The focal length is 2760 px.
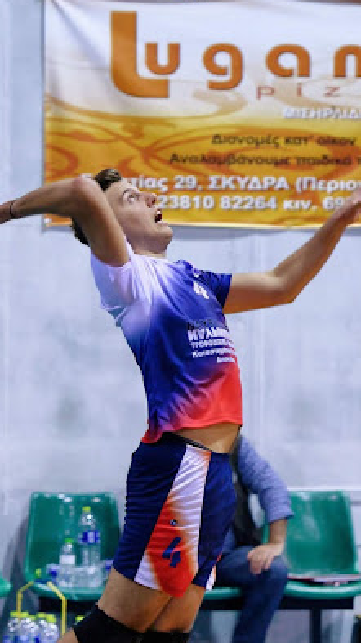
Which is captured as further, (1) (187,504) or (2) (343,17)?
(2) (343,17)

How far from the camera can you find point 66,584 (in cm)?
1605

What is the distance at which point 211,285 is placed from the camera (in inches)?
370

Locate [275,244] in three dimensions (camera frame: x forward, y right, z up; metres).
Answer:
(17.43, 0.60, 0.48)

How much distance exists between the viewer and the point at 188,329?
29.2ft

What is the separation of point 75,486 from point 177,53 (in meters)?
2.77

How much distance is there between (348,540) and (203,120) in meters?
2.77

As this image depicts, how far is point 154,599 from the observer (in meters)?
8.58

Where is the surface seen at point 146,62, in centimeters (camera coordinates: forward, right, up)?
(1716, -21, 160)

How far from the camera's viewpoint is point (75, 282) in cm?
1719

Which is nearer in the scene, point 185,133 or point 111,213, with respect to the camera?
point 111,213

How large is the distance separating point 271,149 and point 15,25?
5.85 feet

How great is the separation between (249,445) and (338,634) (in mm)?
1564

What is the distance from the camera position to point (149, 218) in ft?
30.1

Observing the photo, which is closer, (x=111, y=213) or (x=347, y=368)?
(x=111, y=213)

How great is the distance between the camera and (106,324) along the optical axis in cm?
1722

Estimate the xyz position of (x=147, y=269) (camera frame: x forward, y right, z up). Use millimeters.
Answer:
(8926, -106, 169)

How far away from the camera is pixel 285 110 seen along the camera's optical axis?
1736 centimetres

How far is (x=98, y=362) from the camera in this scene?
678 inches

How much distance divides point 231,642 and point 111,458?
1.48m

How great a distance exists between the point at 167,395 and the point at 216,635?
8.47 m
